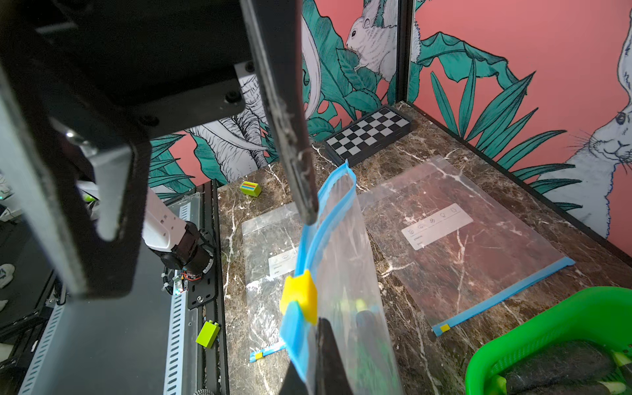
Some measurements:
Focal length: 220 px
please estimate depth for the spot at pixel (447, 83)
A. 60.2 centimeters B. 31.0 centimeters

A

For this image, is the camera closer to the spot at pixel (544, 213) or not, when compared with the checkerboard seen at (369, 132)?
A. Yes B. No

A

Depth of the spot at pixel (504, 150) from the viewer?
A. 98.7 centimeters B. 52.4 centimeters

B

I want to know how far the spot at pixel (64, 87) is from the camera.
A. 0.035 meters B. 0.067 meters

B

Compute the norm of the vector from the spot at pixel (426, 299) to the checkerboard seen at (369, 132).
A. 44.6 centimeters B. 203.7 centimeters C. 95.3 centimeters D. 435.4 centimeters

A

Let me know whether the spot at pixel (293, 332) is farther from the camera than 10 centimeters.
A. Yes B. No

B

